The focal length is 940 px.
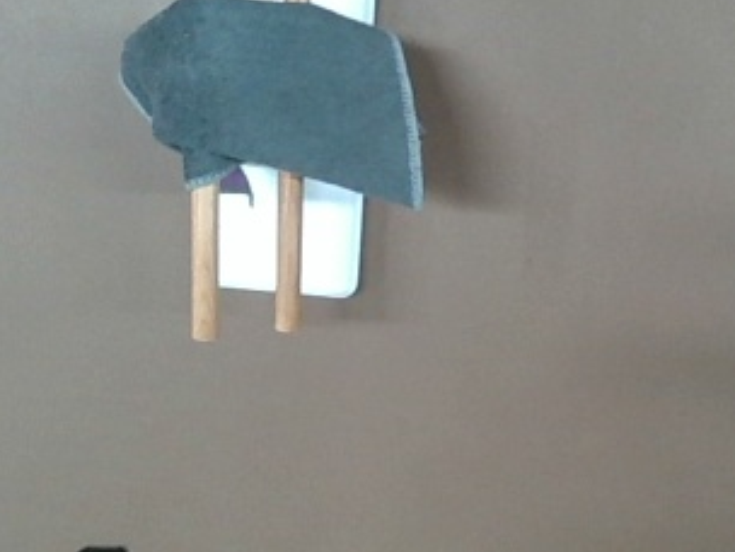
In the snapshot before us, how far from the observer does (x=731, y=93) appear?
57.4 centimetres

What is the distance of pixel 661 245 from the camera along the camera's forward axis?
1.971 feet

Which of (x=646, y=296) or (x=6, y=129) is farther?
(x=6, y=129)

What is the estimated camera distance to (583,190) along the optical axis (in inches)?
23.72

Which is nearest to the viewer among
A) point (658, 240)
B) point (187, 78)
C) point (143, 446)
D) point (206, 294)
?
point (187, 78)

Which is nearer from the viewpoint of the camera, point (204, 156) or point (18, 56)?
point (204, 156)

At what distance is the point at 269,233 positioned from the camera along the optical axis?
25.14 inches

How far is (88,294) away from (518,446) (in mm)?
317

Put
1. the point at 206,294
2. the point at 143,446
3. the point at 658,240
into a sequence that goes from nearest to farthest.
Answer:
the point at 206,294 → the point at 658,240 → the point at 143,446

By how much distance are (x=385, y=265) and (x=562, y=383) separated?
0.474ft

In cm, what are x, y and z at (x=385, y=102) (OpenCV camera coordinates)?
(1.1, -9.4, 51.2)

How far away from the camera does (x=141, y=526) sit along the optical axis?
70.6 centimetres

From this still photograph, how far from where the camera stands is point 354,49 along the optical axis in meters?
0.513

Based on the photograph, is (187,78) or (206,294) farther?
(206,294)

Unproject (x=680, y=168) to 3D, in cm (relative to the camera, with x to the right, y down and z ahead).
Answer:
(20.3, -7.0, 58.9)

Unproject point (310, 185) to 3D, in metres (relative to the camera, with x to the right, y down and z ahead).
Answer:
(-0.036, -0.060, 0.627)

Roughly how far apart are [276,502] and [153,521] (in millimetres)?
94

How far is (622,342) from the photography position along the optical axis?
24.33 inches

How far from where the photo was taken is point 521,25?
589 millimetres

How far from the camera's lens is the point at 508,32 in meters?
0.591

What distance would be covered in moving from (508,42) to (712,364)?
0.829 ft

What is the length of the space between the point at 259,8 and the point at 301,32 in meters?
0.024

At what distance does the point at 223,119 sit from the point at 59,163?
0.220 m
